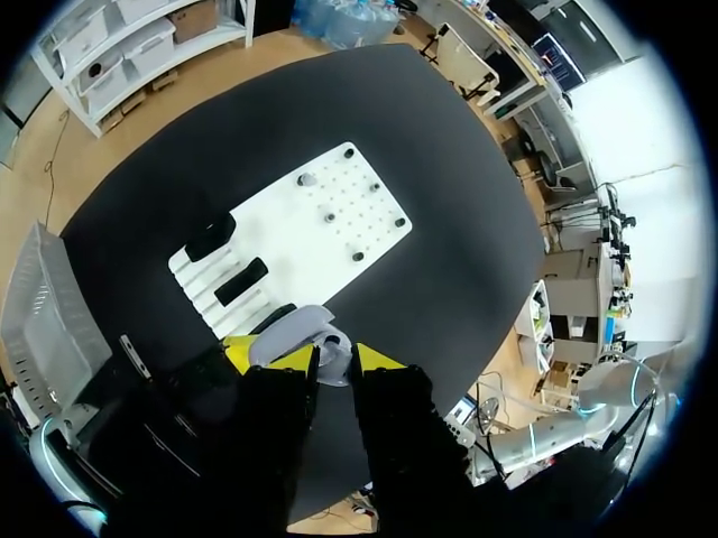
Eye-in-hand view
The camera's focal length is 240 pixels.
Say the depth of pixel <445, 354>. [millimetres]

I'd estimate 347 millimetres.

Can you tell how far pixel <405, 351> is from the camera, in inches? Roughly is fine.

Around 13 inches.

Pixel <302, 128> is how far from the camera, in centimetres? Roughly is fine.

Estimated at 30 centimetres.

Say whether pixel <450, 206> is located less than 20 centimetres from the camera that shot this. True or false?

false

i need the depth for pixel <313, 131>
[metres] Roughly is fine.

Approximately 0.30 metres.

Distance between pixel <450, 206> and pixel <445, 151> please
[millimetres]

Estimated: 112 millimetres.

